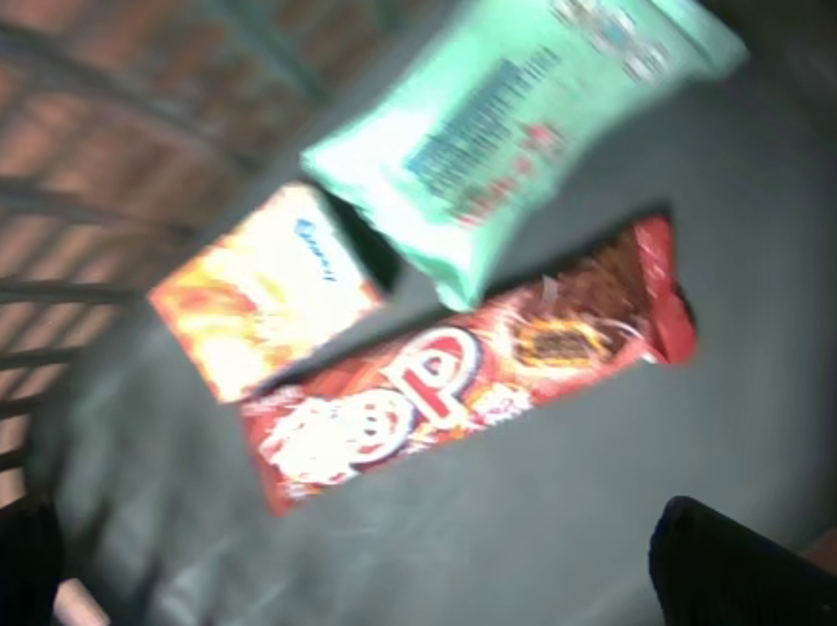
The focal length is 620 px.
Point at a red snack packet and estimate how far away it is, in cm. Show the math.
Position in the image: (454, 378)
Opposite edges: (250, 446), (675, 286)
Size in the image = √((675 − 250)² + (446 − 286)²) = 454 px
Physical size ≈ 17.1 cm
Depth = focal length × physical size ÷ size in the image = 620 × 17.1 ÷ 454 = 23.4 cm
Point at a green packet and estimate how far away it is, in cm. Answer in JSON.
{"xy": [569, 43], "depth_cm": 19.9}
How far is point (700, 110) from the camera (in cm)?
21.6
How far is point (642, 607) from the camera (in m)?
0.230
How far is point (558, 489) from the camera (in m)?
0.238
